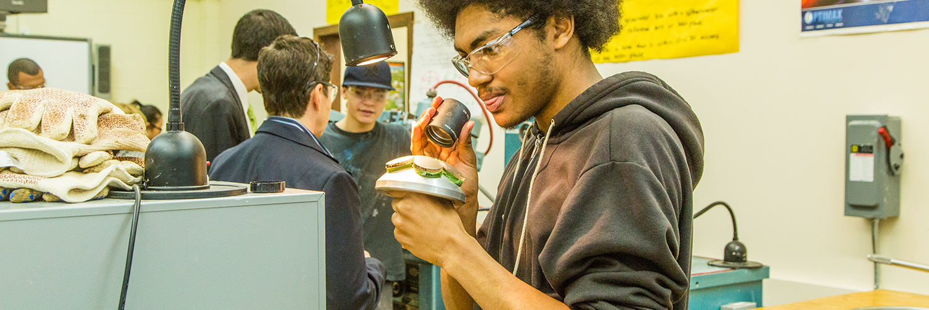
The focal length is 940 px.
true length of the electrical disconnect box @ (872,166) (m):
0.31
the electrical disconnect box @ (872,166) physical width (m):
0.17
